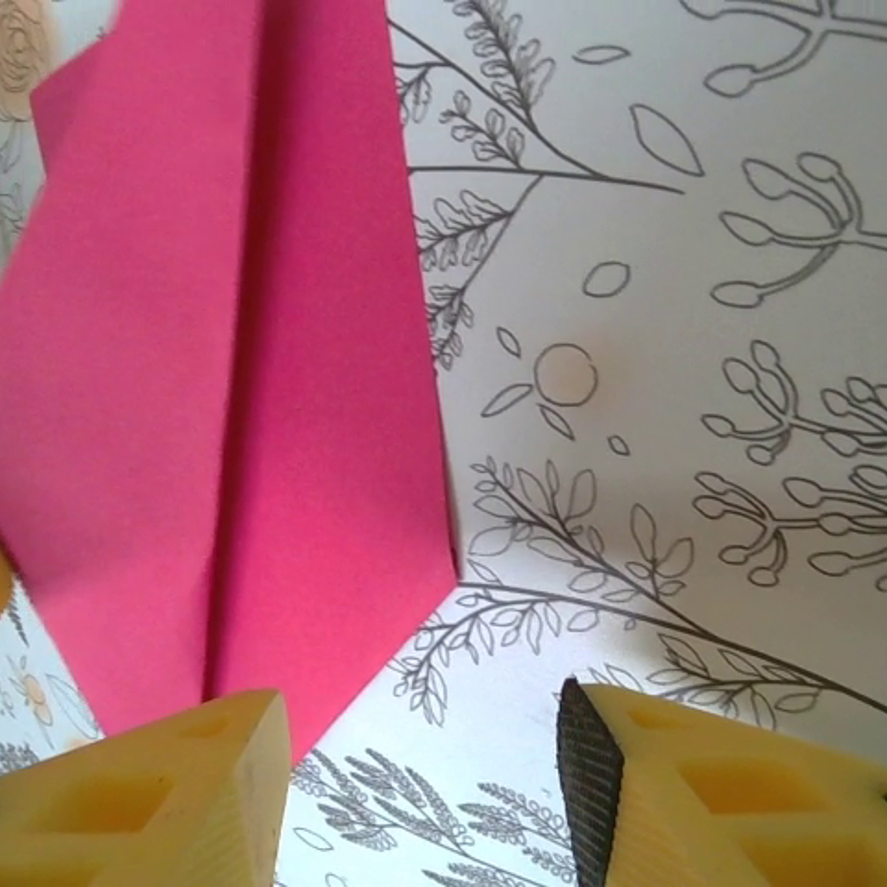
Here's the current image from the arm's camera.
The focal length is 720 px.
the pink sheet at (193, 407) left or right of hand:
Left.
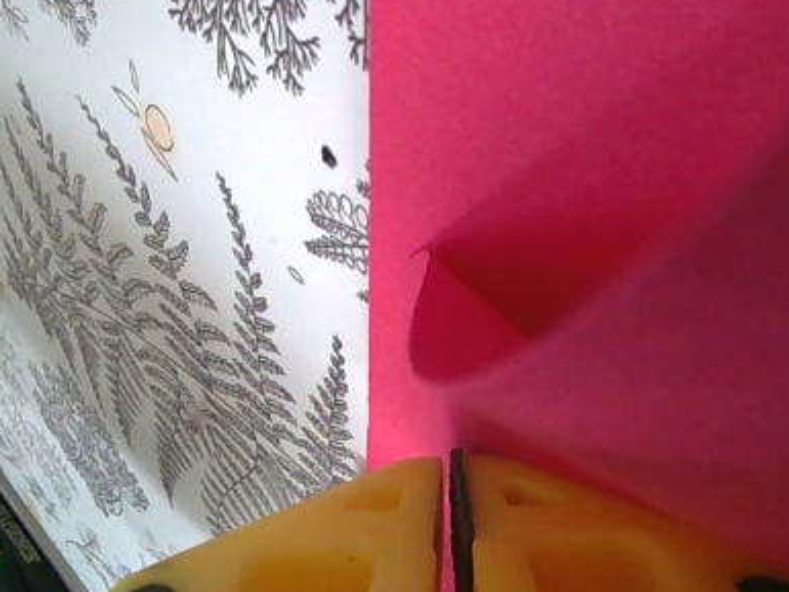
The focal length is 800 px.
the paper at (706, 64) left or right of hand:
Right.
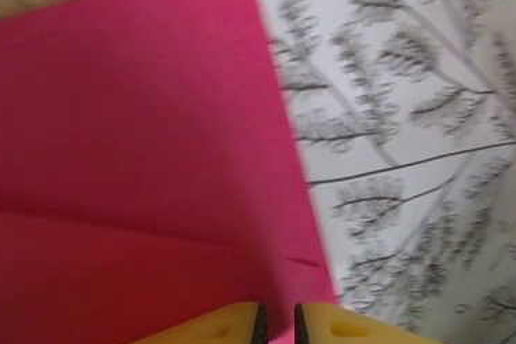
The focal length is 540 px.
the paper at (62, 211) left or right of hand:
Left.
